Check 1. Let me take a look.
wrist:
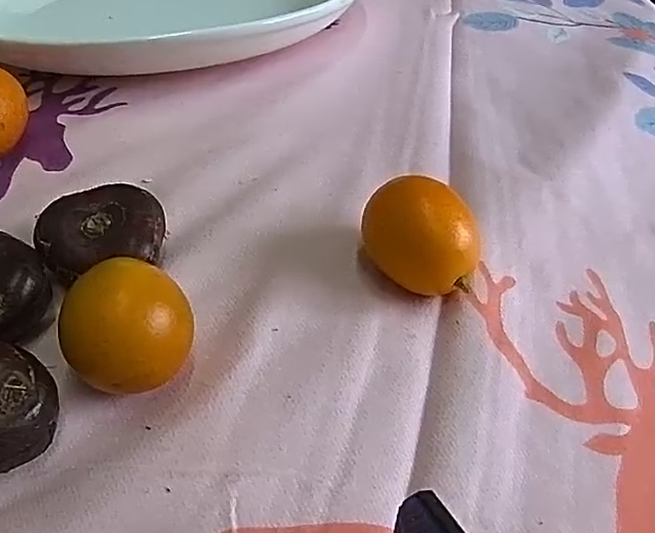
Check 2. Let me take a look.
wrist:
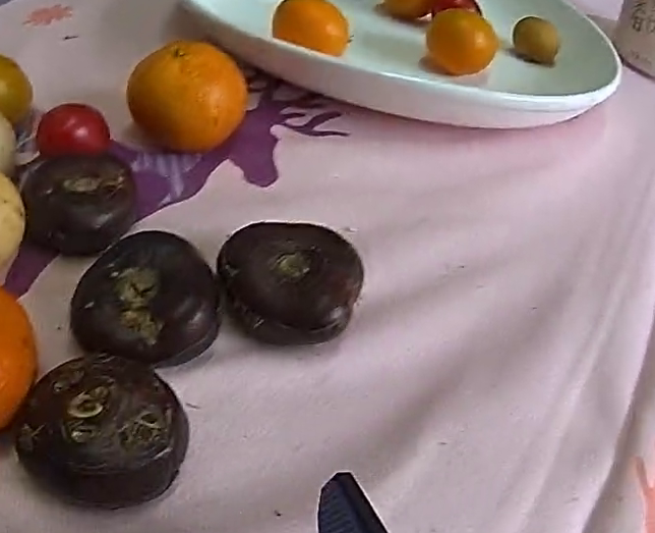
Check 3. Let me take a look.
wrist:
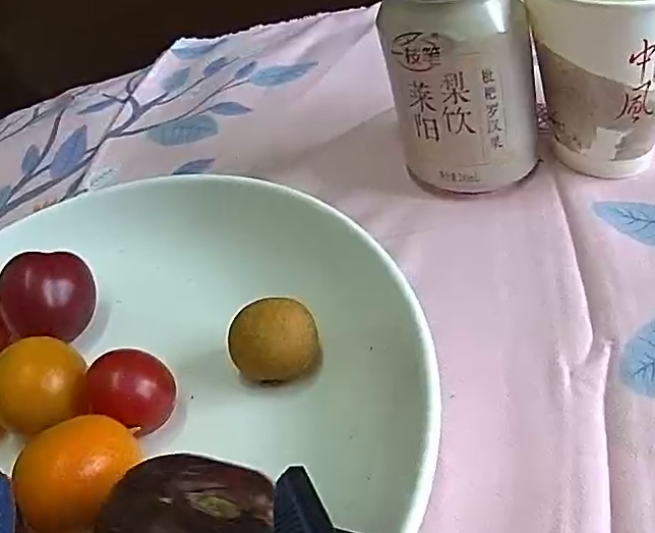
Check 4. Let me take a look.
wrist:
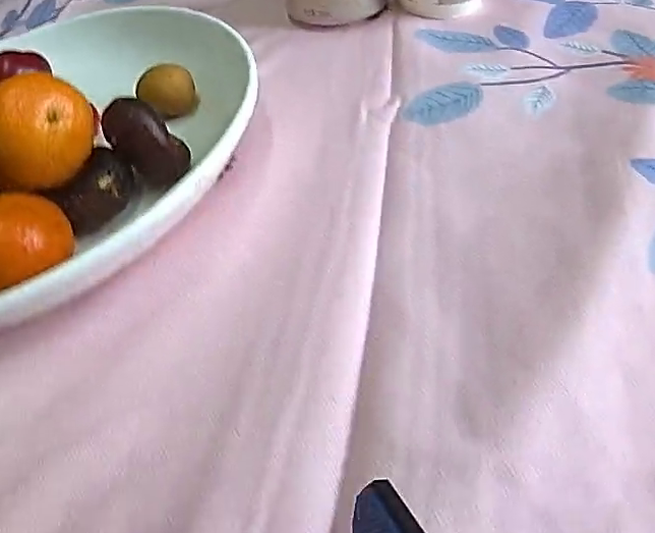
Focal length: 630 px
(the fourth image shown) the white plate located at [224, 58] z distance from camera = 29.7 cm
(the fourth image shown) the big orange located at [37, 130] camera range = 21.0 cm
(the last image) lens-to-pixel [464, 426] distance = 17.7 cm
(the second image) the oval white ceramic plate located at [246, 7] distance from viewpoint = 34.7 cm
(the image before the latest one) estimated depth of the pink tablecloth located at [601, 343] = 19.8 cm
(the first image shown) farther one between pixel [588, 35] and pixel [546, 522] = Pixel [588, 35]
